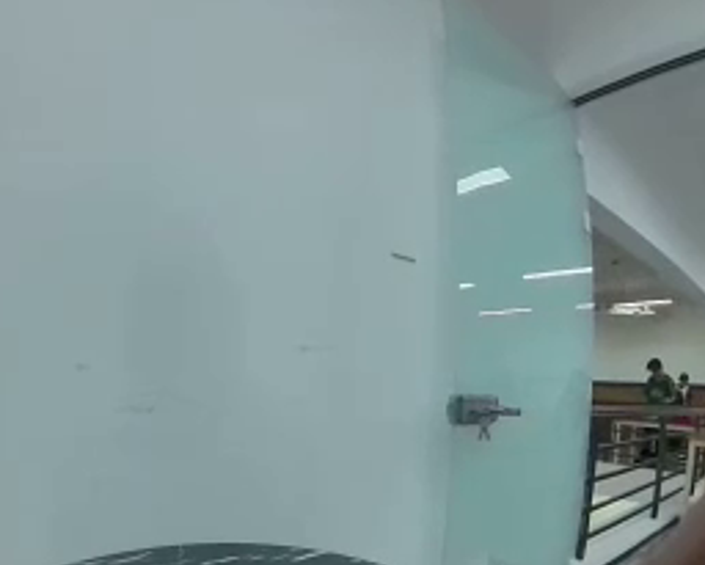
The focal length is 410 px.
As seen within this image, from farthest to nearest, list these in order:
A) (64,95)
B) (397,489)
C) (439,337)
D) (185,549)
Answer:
(439,337), (397,489), (64,95), (185,549)

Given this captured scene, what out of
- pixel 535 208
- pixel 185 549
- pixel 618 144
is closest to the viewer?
pixel 185 549

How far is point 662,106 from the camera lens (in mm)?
1732

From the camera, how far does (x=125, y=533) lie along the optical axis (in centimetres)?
63.8

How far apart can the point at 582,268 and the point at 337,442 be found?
1233mm

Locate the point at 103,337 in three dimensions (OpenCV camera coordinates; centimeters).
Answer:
(-47.5, 8.4, 72.0)

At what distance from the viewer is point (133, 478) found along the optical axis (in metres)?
0.68

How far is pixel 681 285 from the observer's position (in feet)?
10.00

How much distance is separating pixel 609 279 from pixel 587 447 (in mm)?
3333

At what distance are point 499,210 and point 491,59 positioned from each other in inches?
23.90

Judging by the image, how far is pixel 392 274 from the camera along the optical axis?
3.569 feet

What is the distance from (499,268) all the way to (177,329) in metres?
0.96

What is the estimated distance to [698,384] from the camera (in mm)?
3811

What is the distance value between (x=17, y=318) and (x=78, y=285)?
5.13 inches

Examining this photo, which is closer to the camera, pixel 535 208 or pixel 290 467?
pixel 290 467

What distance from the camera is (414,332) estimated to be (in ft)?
3.57

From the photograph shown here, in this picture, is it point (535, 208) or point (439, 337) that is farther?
point (535, 208)

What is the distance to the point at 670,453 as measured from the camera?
3.27m

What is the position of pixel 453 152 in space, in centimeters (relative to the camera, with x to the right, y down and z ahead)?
(30.0, -39.8, 129.0)

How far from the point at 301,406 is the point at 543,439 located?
3.018 ft

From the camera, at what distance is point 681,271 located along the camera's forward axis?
2762mm

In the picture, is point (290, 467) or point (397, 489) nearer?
point (290, 467)

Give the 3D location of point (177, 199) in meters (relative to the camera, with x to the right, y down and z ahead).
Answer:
(-0.358, -0.184, 0.853)
